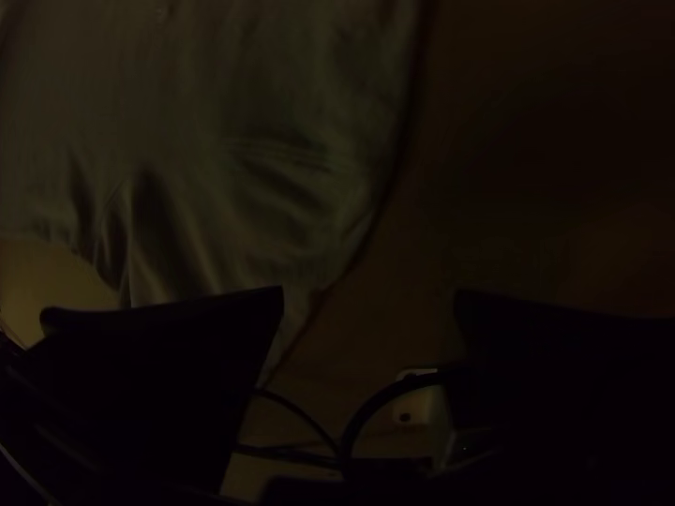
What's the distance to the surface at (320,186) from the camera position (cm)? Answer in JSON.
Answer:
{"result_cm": 15.7}
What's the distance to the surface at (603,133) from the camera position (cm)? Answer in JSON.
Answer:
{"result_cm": 12.6}
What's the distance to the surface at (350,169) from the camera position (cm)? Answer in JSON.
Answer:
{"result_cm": 15.2}
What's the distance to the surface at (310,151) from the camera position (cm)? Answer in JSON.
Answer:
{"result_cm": 15.2}
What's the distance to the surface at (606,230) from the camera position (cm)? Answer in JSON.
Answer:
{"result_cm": 14.5}
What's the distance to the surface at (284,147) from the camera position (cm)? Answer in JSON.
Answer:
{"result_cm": 15.3}
